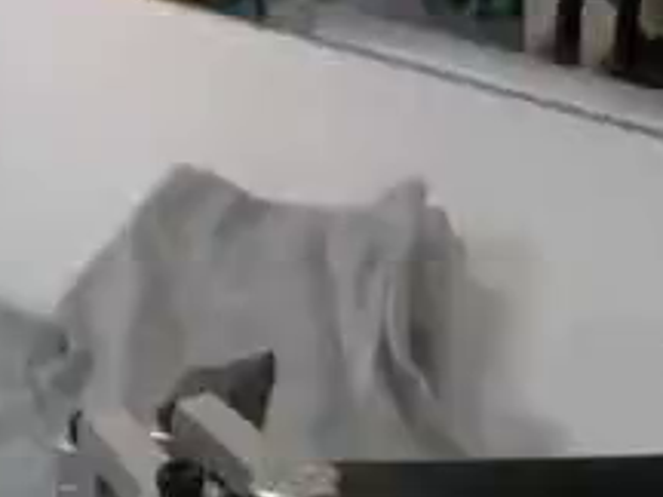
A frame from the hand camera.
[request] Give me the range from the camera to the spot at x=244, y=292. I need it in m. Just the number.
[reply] 0.305
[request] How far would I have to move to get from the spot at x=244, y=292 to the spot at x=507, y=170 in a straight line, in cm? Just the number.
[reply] 10.3
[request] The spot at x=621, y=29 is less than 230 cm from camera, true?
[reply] yes
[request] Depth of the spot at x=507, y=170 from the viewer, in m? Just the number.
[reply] 0.345
